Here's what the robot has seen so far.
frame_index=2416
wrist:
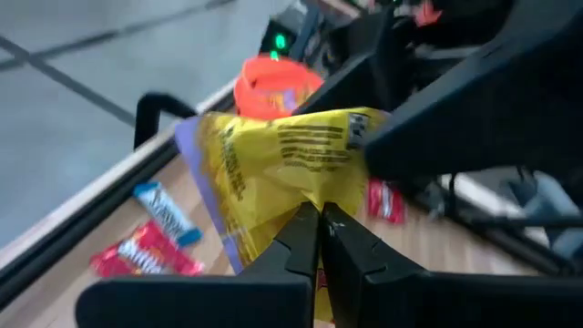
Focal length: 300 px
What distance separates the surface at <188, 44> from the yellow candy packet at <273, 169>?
~2555 millimeters.
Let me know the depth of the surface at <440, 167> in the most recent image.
~80 millimeters.
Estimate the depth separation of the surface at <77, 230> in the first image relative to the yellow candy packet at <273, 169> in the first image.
~182 millimeters.
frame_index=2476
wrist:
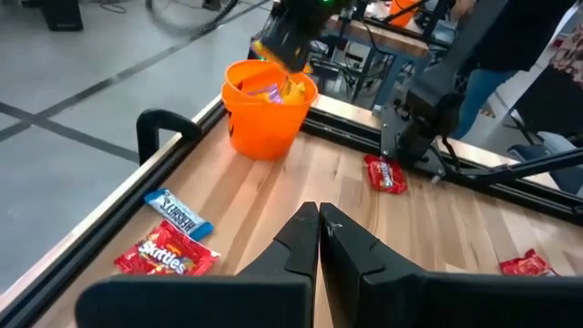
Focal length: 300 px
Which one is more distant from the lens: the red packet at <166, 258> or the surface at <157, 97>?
The surface at <157, 97>.
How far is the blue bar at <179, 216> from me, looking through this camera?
~354 millimeters.
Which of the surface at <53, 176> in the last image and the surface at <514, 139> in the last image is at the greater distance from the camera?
The surface at <514, 139> in the last image.
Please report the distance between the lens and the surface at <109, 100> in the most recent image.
~1961 millimeters.
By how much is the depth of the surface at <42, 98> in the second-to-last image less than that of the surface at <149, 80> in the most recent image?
832 millimeters.
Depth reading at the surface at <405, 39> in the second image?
~1431 millimeters.
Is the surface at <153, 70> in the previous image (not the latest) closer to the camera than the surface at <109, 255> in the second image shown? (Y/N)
N.
